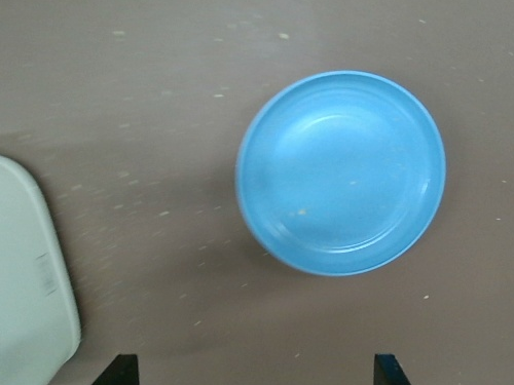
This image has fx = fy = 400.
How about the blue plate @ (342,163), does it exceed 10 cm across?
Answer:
yes
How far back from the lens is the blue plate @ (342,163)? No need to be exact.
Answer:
The camera is 39 cm from the blue plate @ (342,163).
